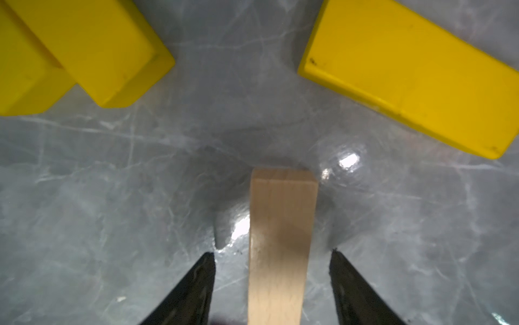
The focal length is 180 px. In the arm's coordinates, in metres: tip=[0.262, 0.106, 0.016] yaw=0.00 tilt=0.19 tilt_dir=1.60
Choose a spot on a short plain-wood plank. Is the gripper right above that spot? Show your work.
Short plain-wood plank: pixel (280, 225)
Going straight down, the gripper lands at: (266, 263)
Offset right in the image: about 0.006 m
Offset up in the image: about 0.024 m
Image right, in the arm's axes = (cos(yaw), sin(yaw)) = (cos(0.00), sin(0.00)) = (1.000, 0.000)
Image up, in the arm's axes = (-sin(yaw), cos(yaw)) = (0.000, 1.000)
Move = offset right * image right + offset up * image up = 0.006 * (1.000, 0.000) + 0.024 * (0.000, 1.000) = (0.006, 0.024) m
New position = tip + move = (0.262, 0.106) + (0.006, 0.024) = (0.268, 0.130) m
Length of the move = sqrt(0.006^2 + 0.024^2) = 0.025 m
Lined up (within 0.02 m)? 0.025 >= 0.02, so no
